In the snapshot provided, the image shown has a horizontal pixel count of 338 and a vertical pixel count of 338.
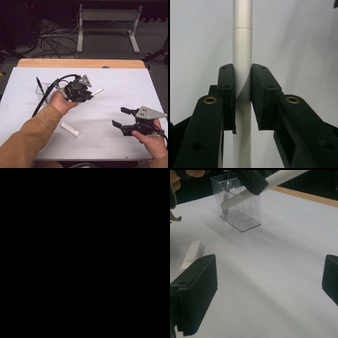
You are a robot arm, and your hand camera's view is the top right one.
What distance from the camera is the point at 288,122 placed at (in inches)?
2.57

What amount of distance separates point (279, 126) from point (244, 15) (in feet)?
0.218

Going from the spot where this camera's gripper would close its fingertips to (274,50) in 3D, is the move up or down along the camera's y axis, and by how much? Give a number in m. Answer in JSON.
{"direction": "up", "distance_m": 0.052}

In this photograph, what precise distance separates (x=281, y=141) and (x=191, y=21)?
0.903 feet

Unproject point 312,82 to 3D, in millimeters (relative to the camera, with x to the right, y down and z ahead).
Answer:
(87, -3, 244)

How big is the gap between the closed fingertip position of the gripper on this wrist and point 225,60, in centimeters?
14.9

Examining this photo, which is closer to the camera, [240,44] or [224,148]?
[240,44]

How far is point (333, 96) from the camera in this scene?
9.41 inches

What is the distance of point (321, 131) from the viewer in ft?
0.187

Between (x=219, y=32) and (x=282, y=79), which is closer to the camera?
(x=282, y=79)

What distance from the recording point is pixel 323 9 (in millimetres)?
292

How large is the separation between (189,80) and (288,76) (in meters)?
0.155

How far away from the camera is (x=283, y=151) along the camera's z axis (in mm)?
73

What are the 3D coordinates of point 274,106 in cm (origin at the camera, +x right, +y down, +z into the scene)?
(1.0, 1.1, 7.9)

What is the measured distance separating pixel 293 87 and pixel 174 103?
18.2 centimetres

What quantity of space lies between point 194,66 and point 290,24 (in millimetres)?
183

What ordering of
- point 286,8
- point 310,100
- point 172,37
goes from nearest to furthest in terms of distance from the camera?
point 310,100, point 172,37, point 286,8

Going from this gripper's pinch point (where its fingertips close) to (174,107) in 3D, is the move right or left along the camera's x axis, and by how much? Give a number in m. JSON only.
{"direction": "left", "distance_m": 0.109}

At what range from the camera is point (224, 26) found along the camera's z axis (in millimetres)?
271

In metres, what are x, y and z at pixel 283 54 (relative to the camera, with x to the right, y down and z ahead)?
(0.047, -0.049, 0.258)

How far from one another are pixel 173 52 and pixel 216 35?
82mm

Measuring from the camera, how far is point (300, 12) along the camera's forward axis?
28.8cm

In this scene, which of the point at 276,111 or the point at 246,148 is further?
the point at 246,148

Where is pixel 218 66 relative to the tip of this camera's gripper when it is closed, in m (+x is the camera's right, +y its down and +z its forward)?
(-0.047, -0.023, 0.136)

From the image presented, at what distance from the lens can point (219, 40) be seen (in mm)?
261

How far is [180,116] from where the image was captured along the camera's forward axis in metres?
0.211

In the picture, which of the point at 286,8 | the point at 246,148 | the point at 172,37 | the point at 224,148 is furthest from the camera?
the point at 286,8
